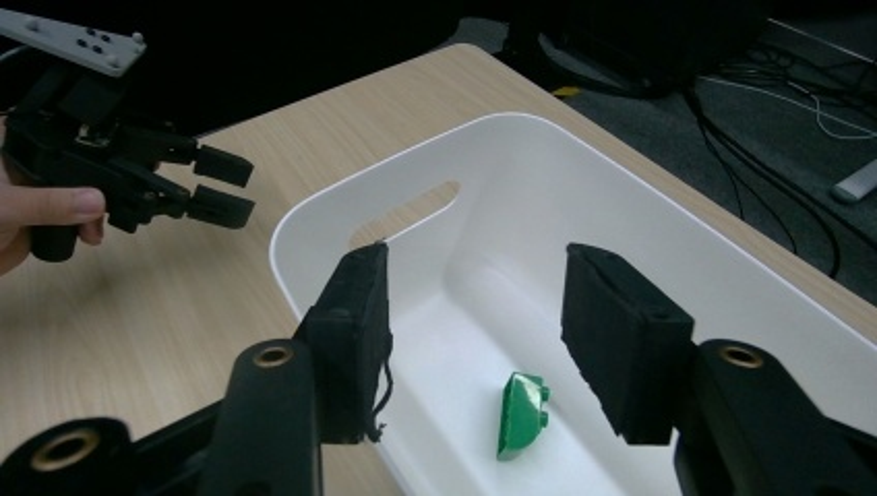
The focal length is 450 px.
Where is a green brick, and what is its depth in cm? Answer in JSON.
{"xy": [522, 412], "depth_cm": 27.6}
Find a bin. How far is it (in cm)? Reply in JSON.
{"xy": [309, 222], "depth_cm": 22.7}
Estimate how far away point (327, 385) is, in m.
0.073
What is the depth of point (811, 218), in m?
1.316
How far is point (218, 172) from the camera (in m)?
0.345
